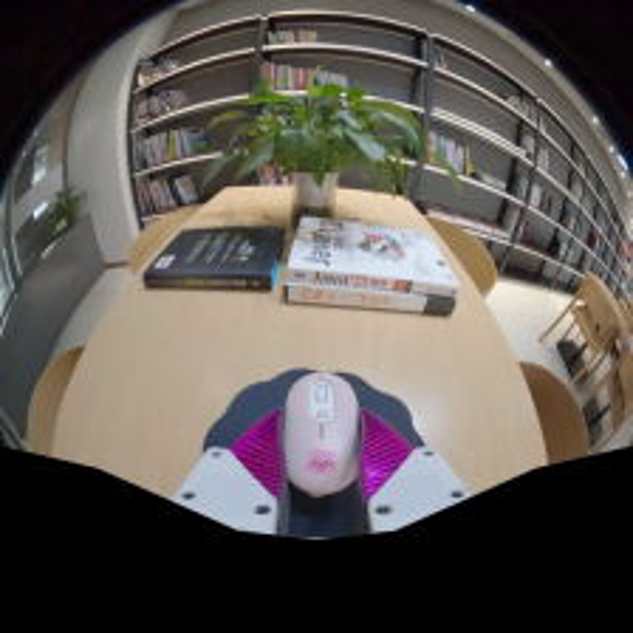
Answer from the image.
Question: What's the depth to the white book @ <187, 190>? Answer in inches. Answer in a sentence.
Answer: The white book @ <187, 190> sits about 65.0 inches away.

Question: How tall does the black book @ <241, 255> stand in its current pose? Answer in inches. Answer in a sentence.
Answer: It's 1.2 inches tall.

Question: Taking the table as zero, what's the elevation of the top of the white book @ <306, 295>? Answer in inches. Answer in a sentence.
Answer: It reaches 1.0 inches.

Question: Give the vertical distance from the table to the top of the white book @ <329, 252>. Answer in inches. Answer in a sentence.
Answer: Its top is 2.1 inches up.

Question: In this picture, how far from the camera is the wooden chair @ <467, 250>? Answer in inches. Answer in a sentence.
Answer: It's 26.7 inches away.

